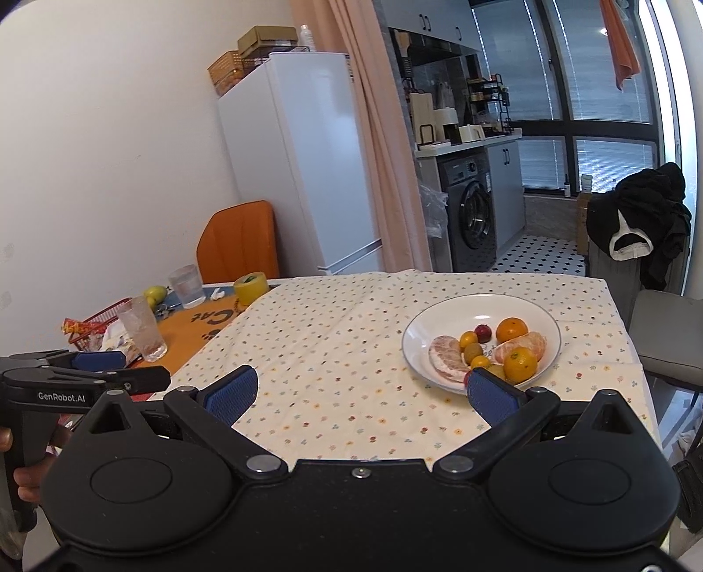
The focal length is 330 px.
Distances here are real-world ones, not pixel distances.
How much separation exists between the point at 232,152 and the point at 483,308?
137.9 centimetres

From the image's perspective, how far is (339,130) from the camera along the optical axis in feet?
3.91

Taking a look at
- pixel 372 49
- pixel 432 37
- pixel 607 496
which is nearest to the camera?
pixel 607 496

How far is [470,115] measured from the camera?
2521 mm

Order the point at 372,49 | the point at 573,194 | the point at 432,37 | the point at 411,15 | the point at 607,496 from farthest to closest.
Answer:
the point at 573,194 → the point at 432,37 → the point at 411,15 → the point at 372,49 → the point at 607,496

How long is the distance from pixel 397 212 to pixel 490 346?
107.8 cm

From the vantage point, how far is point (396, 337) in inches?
19.37

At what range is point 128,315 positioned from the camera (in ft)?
1.75

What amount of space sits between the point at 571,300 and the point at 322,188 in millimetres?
966

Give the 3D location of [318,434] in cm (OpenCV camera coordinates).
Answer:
(-5.0, 16.6, 35.0)

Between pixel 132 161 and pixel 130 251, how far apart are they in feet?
1.30

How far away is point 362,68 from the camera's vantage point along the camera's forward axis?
1.16m

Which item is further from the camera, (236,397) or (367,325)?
(367,325)

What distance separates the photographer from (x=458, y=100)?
2481 mm

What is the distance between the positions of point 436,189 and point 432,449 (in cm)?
160.1

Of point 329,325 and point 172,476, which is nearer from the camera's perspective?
point 172,476

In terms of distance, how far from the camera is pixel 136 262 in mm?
1192

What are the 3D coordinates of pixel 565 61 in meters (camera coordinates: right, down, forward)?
(1.640, -1.842, 1.754)

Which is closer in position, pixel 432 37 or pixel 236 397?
pixel 236 397

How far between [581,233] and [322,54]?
2.15m

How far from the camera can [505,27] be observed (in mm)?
1964

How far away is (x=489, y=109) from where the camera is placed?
243.9 centimetres

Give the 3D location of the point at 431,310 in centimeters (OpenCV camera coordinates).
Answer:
(10.3, 2.9, 47.4)
